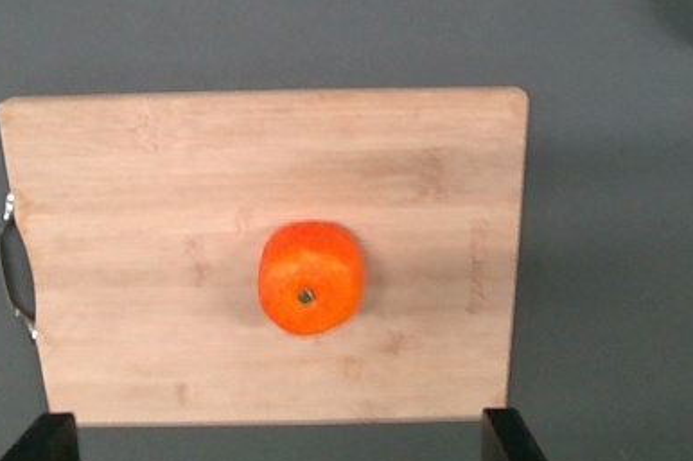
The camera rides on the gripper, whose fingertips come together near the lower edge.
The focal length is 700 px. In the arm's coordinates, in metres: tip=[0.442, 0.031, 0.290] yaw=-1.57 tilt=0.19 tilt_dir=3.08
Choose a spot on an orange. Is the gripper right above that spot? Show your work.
Orange: at (311, 273)
Where the gripper would land: (315, 162)
Gap right in the picture: about -0.002 m
Gap up in the picture: about -0.054 m
Picture right, in the arm's axes = (cos(yaw), sin(yaw)) = (cos(-1.57), sin(-1.57)) = (0.001, -1.000)
Picture up, in the arm's axes = (-sin(yaw), cos(yaw)) = (1.000, 0.001)
Move = gap right * picture right + gap up * picture up = -0.002 * (0.001, -1.000) + (-0.054) * (1.000, 0.001) = (-0.054, 0.002) m
Target = tip + move = (0.442, 0.031) + (-0.054, 0.002) = (0.388, 0.033) m
Length of the move = sqrt((-0.054)^2 + 0.002^2) = 0.054 m
Lined up (within 0.02 m)? 0.054 >= 0.02, so no
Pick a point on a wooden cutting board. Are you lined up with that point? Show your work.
Wooden cutting board: at (151, 198)
Where the gripper would land: (315, 162)
Gap right in the picture: about -0.108 m
Gap up in the picture: about -0.022 m
Picture right, in the arm's axes = (cos(yaw), sin(yaw)) = (cos(-1.57), sin(-1.57)) = (0.001, -1.000)
Picture up, in the arm's axes = (-sin(yaw), cos(yaw)) = (1.000, 0.001)
Move = gap right * picture right + gap up * picture up = -0.108 * (0.001, -1.000) + (-0.022) * (1.000, 0.001) = (-0.022, 0.108) m
Target = tip + move = (0.442, 0.031) + (-0.022, 0.108) = (0.420, 0.139) m
Length of the move = sqrt((-0.022)^2 + 0.108^2) = 0.110 m
Lined up (within 0.02 m)? 0.110 >= 0.02, so no
